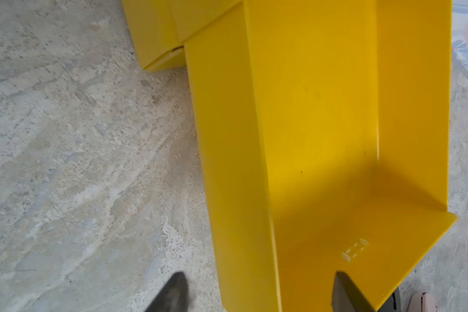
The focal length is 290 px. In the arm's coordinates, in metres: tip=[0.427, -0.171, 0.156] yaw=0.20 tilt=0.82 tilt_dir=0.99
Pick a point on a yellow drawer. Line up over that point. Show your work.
Yellow drawer: at (319, 126)
Where the gripper would land: (146, 207)
Error right in the picture ~ 0.107 m
Error up in the picture ~ 0.055 m
Picture right, in the arm's axes = (cos(yaw), sin(yaw)) = (cos(0.20), sin(0.20)) = (0.980, 0.199)
Picture up, in the arm's axes = (-sin(yaw), cos(yaw)) = (-0.199, 0.980)
Move = error right * picture right + error up * picture up = 0.107 * (0.980, 0.199) + 0.055 * (-0.199, 0.980) = (0.094, 0.075) m
Goal = tip + move = (0.427, -0.171) + (0.094, 0.075) = (0.521, -0.096) m
Length of the move = sqrt(0.094**2 + 0.075**2) = 0.120 m
Already lined up (within 0.02 m)? 0.120 >= 0.02, so no
